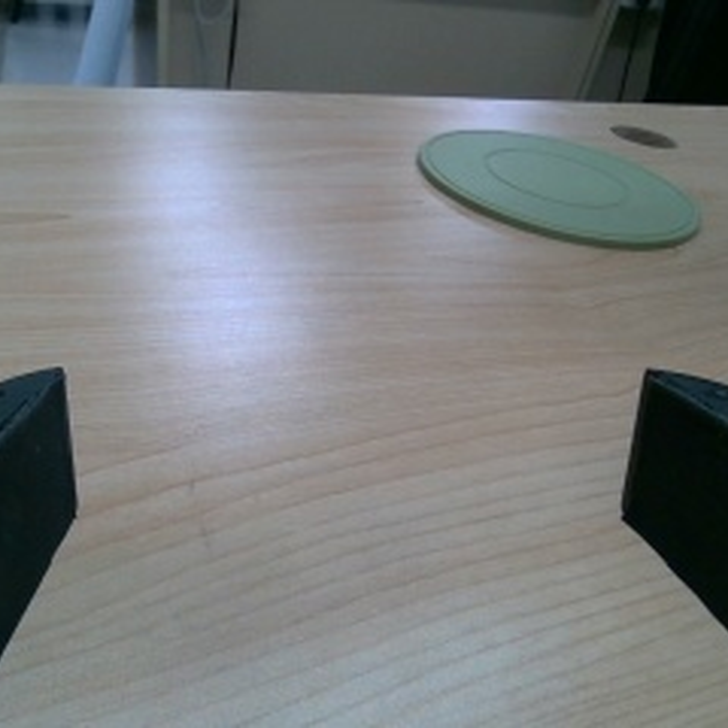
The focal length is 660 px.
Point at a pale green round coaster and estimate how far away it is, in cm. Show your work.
Position in the image: (565, 189)
Edge pixels: (423, 151), (698, 226)
Size in the image = √((698 − 423)² + (226 − 151)²) = 285 px
Actual size ≈ 15.5 cm
Depth = focal length × actual size / size in the image = 660 × 15.5 / 285 = 35.9 cm
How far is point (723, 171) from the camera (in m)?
0.448
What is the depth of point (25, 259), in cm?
25.4
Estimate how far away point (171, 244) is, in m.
0.277
